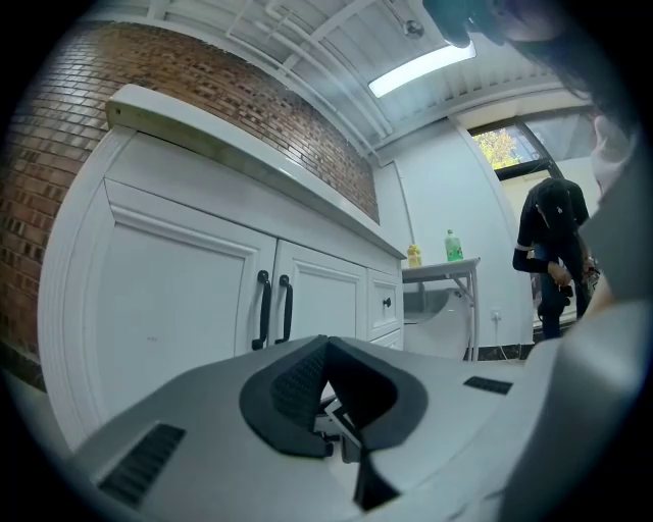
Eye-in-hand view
the table @ 438,270–pixel 342,284 distance: 83.6 cm
pixel 273,317 to pixel 293,270 dist: 9.1 cm
shallower of the table @ 438,270 and pixel 342,284: pixel 342,284
pixel 408,208 ↔ pixel 191,253 distance: 197.8 cm
pixel 238,188 depth: 22.7 cm
pixel 444,337 z distance from camera: 74.2 cm
lens-to-pixel 191,253 distance: 16.9 cm
